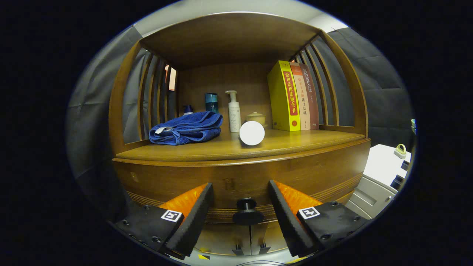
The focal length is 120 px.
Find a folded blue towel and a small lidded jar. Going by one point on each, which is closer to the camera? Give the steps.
Folded blue towel: pixel (186, 128), depth: about 28.3 cm
Small lidded jar: pixel (255, 117), depth: about 48.3 cm
Compare the depths: 28.3 < 48.3
Closer to the camera: folded blue towel
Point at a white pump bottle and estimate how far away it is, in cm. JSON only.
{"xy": [234, 112], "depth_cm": 51.4}
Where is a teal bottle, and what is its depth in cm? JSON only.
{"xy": [211, 102], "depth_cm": 49.6}
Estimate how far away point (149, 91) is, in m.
0.30
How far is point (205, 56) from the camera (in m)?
0.43
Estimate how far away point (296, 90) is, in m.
0.36
